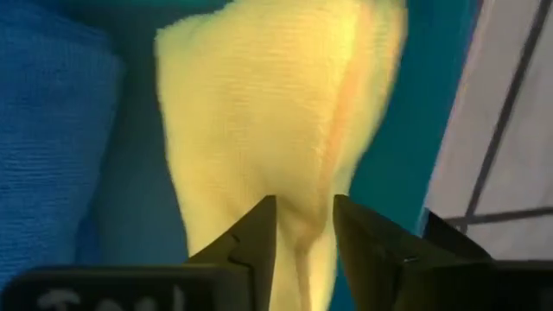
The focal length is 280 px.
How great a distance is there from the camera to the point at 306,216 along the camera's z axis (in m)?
0.105

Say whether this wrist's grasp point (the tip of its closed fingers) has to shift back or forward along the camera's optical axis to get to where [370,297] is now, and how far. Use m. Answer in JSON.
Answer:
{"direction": "back", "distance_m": 0.035}

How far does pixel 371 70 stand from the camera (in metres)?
0.098

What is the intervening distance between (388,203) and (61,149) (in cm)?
12.0

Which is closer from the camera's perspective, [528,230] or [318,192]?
[318,192]

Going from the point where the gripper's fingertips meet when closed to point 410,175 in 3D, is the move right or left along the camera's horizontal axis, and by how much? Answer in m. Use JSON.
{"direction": "right", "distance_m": 0.042}

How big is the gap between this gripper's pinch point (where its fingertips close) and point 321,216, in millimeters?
8

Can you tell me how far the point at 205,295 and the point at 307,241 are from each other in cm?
7.4

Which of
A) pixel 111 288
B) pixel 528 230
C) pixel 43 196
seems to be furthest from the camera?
pixel 528 230

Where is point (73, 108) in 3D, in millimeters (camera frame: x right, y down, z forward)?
(-64, -15, 88)

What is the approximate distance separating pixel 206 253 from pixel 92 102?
2.62 inches

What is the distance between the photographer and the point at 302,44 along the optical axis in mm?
91

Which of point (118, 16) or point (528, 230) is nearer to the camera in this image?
point (118, 16)

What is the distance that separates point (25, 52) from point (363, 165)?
4.65 inches

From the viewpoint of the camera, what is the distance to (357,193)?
12.4 cm

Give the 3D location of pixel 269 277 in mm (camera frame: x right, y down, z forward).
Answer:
(-2, 35, 82)

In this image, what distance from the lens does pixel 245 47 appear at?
94 millimetres

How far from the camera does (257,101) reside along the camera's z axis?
0.098 m

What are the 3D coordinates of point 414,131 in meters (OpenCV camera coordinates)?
(0.052, -0.010, 0.105)

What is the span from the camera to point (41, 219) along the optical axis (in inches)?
3.51

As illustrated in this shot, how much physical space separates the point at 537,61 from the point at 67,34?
4.763ft

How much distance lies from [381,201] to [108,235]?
126 mm

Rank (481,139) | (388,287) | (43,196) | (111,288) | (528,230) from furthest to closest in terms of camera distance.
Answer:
(528,230)
(481,139)
(43,196)
(388,287)
(111,288)

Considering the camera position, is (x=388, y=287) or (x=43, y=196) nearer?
(x=388, y=287)

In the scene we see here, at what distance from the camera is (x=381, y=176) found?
0.116 meters

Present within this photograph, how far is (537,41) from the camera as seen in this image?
1.005 metres

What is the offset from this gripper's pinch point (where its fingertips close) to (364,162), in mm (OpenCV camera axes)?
(26, -16, 9)
